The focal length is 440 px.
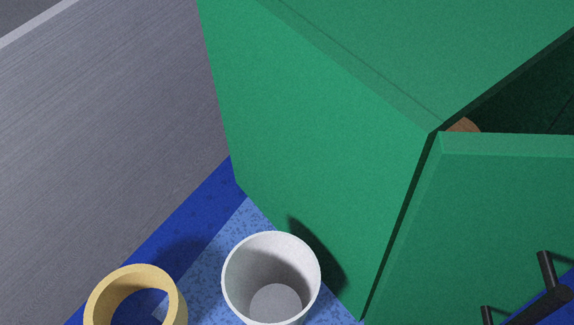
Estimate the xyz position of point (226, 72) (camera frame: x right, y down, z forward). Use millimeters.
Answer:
(-54, -81, 394)

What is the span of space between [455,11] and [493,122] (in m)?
0.268

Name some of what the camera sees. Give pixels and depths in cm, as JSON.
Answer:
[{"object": "cup", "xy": [271, 279], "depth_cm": 49.3}]

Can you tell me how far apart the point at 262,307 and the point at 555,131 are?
1.177ft

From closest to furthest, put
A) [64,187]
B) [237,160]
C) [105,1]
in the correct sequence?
1. [237,160]
2. [105,1]
3. [64,187]

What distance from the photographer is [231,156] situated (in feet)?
1.749

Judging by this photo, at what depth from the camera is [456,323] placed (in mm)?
423

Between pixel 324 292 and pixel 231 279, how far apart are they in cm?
12.5

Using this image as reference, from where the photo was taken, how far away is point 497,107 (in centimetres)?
48.6

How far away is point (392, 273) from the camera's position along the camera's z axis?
13.13 inches

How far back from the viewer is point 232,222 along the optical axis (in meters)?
0.552

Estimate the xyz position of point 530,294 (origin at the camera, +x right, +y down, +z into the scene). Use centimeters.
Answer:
(19.3, 10.4, 35.0)

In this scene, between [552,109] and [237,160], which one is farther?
[237,160]

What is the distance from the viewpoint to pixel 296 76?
0.292 meters

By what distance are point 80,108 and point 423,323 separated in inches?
23.88

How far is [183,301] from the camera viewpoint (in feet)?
1.567

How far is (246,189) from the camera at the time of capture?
562 mm

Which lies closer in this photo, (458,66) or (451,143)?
(451,143)
